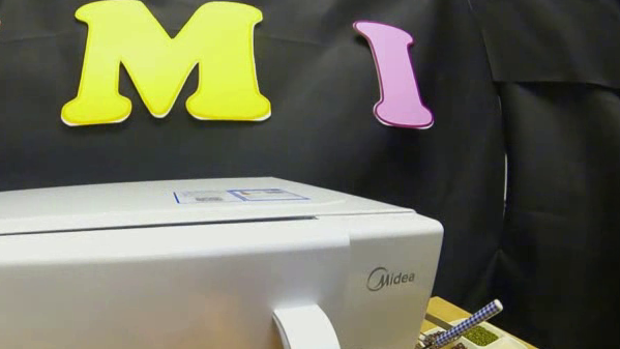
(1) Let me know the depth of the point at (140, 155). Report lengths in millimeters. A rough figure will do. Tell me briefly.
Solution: Close to 455 mm.
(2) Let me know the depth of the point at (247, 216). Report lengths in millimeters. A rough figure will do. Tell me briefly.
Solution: Close to 146 mm.
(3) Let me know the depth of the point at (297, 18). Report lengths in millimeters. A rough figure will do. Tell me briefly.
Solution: Close to 611 mm.
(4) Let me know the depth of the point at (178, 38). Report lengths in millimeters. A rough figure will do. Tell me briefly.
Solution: Close to 496 mm.
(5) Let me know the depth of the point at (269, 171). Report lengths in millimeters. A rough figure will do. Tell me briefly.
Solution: Close to 550 mm.
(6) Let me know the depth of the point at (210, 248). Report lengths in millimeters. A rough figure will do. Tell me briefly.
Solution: Close to 111 mm.
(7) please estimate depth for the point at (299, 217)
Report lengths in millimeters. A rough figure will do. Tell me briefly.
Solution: Looks like 152 mm.
